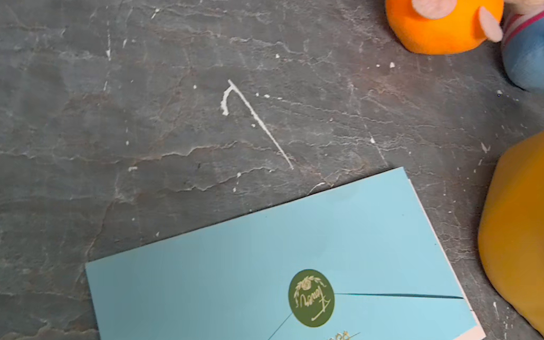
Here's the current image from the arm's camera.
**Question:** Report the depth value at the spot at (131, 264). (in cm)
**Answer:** 17.4 centimeters

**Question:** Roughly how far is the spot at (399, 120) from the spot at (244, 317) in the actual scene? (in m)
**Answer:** 0.195 meters

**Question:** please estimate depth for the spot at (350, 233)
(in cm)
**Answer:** 24.0 centimeters

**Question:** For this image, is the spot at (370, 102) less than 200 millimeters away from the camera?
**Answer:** no

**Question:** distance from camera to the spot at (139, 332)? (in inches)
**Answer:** 6.5 inches

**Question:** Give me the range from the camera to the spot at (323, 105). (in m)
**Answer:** 0.268 meters

